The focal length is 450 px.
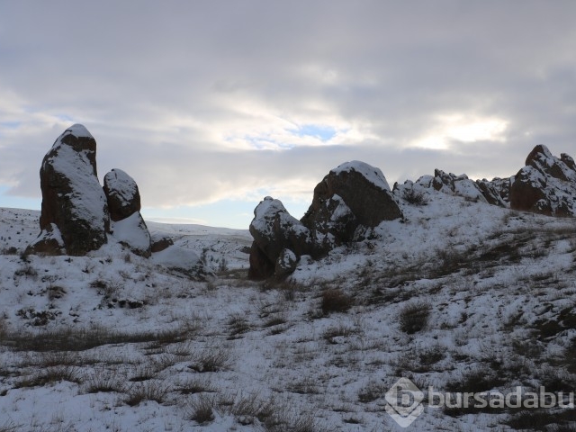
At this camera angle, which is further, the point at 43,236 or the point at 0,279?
the point at 43,236

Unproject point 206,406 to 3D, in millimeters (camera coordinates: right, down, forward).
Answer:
(-1007, 2359, 5560)

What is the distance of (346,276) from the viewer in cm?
1999

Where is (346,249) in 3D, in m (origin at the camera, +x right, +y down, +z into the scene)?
(3.10, 1.81, 23.83)

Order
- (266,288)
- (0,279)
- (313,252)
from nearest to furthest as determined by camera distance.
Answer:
(0,279), (266,288), (313,252)

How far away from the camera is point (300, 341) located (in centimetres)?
1119

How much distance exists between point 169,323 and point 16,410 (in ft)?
27.9

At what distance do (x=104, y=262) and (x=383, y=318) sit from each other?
1218cm

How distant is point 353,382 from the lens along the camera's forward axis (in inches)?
318

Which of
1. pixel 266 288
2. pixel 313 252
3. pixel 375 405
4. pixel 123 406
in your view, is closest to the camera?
pixel 123 406

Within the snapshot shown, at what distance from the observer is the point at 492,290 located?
12.2 meters

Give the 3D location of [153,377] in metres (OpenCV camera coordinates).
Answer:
(-2.18, 2.62, 7.29)

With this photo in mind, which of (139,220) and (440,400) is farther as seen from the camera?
(139,220)

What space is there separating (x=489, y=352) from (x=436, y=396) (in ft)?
6.82

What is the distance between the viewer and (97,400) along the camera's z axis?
19.0 ft

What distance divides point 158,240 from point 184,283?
736 centimetres

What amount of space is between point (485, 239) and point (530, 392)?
14.8m

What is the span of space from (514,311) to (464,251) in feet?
30.4

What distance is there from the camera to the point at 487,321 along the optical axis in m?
10.3

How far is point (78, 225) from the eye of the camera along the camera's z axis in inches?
878

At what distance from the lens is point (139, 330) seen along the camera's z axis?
43.2 ft

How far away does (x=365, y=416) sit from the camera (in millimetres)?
6299

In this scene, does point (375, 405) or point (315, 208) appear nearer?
point (375, 405)
